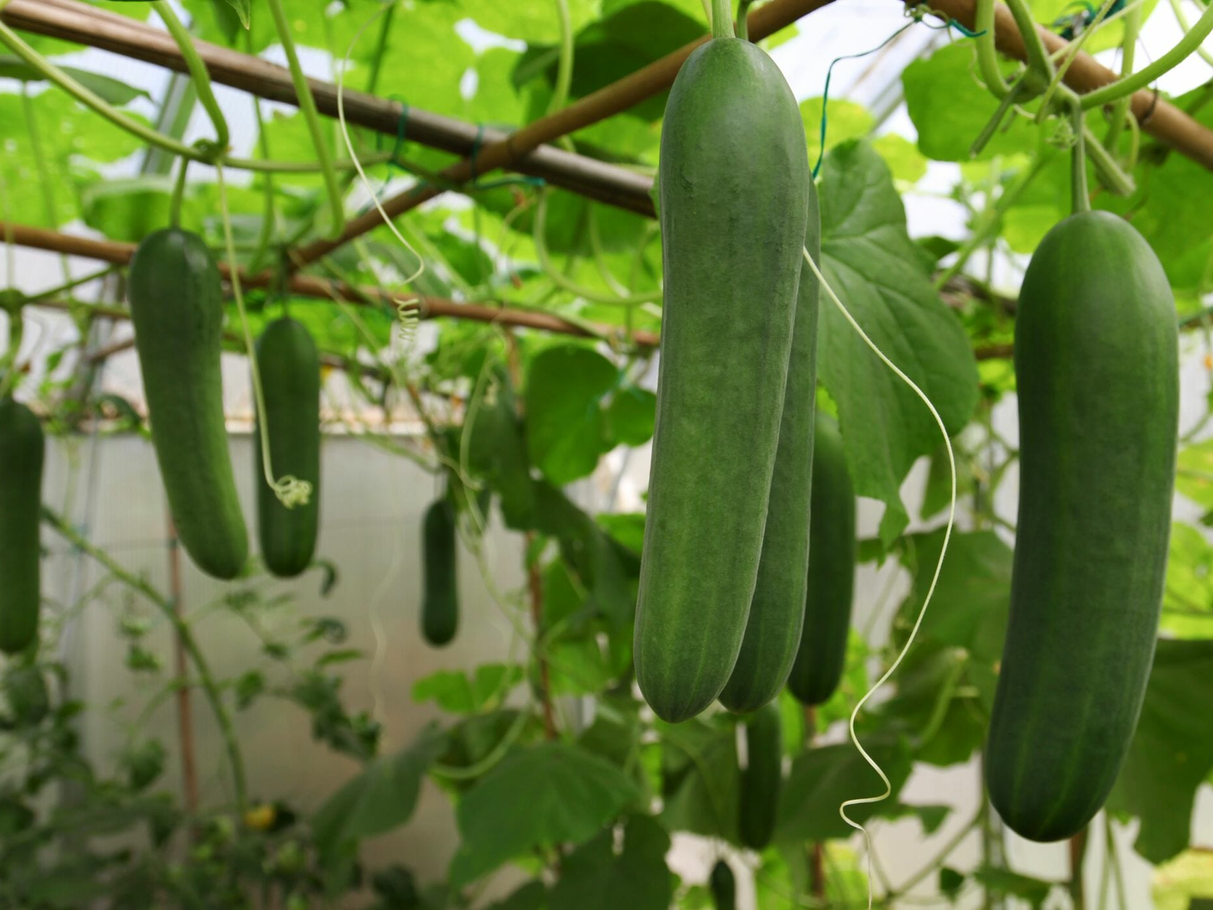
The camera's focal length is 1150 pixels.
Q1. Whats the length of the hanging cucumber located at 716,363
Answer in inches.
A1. Roughly 7.3 inches

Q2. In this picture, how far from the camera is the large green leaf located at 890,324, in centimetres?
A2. Roughly 53.5 centimetres

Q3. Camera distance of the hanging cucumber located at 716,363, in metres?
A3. Roughly 0.312 metres

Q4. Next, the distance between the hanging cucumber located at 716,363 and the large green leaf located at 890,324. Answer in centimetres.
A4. Roughly 24.4 centimetres

